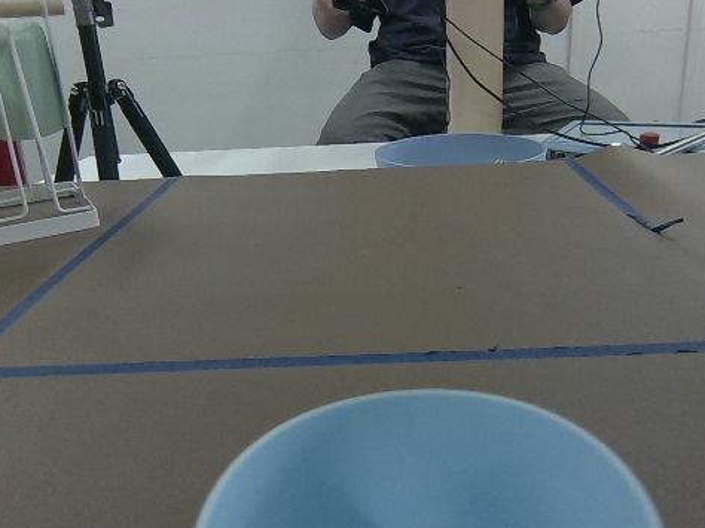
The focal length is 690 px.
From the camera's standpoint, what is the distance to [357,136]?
140.5 cm

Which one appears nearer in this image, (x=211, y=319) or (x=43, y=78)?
(x=211, y=319)

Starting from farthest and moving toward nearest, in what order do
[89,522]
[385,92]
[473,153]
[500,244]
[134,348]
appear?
[385,92] > [473,153] > [500,244] > [134,348] > [89,522]

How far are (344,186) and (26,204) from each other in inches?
10.66

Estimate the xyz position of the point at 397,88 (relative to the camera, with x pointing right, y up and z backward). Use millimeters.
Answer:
(99, 382, -1507)

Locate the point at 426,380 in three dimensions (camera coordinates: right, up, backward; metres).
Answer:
(0.033, -0.053, -0.312)

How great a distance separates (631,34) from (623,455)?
2.525 metres

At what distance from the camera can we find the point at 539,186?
23.93 inches

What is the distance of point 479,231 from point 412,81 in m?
1.100

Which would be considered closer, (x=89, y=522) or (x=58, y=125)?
(x=89, y=522)

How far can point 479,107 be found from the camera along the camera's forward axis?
124.5 cm

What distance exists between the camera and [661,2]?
2400mm

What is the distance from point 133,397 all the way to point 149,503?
0.255ft

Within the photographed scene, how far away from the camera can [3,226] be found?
53.8 centimetres

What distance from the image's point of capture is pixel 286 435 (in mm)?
205

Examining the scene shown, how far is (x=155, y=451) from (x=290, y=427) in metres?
0.096

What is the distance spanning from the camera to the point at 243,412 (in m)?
0.298

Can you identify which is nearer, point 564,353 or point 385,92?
point 564,353

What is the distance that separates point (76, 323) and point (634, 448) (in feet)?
0.977

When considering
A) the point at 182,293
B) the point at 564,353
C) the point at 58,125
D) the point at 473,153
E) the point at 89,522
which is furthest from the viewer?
the point at 473,153

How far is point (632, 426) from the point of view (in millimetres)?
269

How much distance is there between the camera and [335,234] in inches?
20.40

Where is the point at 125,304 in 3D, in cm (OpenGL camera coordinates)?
(-13.6, -2.4, -41.8)
